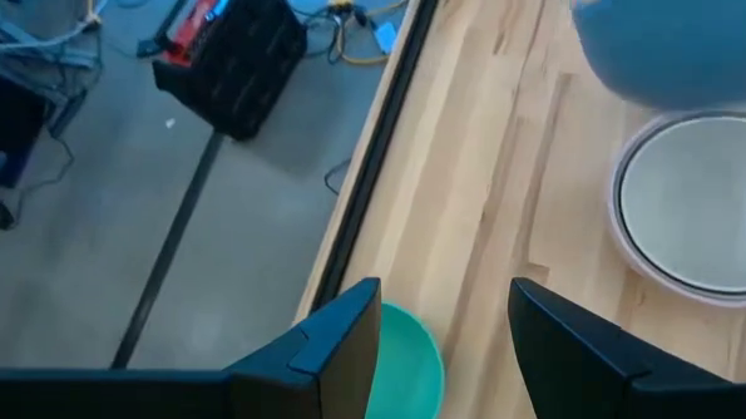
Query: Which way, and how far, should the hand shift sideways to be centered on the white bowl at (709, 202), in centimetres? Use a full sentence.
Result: The left-right offset of the white bowl at (709, 202) with respect to the end effector is 27.8cm to the right.
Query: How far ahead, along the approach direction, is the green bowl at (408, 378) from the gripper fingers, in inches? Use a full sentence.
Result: In the gripper's forward direction, the gap from the tips to the green bowl at (408, 378) measures 10.6in.
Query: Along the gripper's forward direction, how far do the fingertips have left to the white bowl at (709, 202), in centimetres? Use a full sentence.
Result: In the gripper's forward direction, the gap from the tips to the white bowl at (709, 202) measures 27.3cm.
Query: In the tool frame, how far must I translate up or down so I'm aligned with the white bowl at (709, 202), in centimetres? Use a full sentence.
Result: The TCP, moving up or down in the gripper's frame to center on the white bowl at (709, 202), needs to go 5.0cm down.
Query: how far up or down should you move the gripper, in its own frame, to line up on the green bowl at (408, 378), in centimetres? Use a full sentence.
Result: The up/down offset of the green bowl at (408, 378) from the tool axis, in the gripper's own frame, is 25.2cm down.
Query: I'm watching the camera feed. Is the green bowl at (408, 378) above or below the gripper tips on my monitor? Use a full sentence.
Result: In the image, the green bowl at (408, 378) is below the gripper tips.
